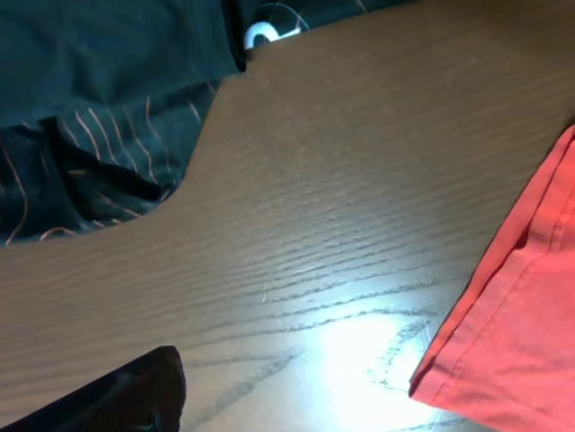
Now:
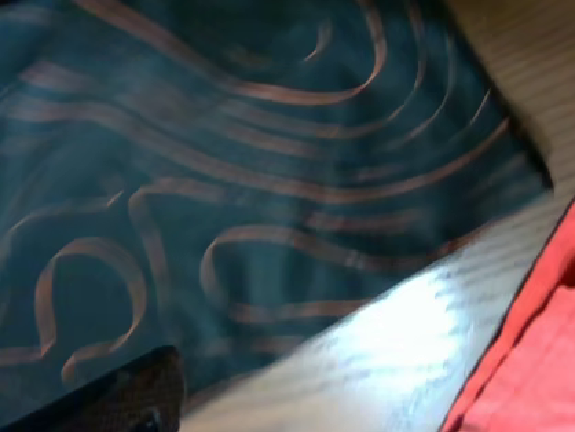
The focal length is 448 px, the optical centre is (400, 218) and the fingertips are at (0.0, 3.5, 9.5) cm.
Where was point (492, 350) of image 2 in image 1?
[462, 299]
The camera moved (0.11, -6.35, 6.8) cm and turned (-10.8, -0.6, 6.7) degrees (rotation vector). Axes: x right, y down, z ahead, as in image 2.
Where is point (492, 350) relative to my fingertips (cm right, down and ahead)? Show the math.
Match in image 1: (462, 299)
Lens distortion: small
Without the rotation = (462, 299) rotated by (10.8, 0.6, -6.7) degrees = (470, 206)
Parallax in y = 206 − 350 = -144 px
Pixels from centre = 206 − 218 = -12 px
Depth = (focal length × move down − pixels from centre × move ahead) / parallax = (448 × (-6.35) − (-12) × 6.8) / (-144) = (-2844.8 − (-81.6)) / (-144) = -2763.2 / (-144) = 19.2 cm
Right of the camera = (x − centre x) × depth / focal length = (492 − 400) × 19.2 / 448 = 3.9 cm
Down from the camera = (y − centre y) × depth / focal length = (350 − 218) × 19.2 / 448 = 5.7 cm
From the fingertips = (right, down, depth) − fingertips = (3.9, 5.7, 19.2) − (0.0, 3.5, 9.5) = (3.9, 2.2, 9.7) cm
Would the fingertips close on that exact spot? no
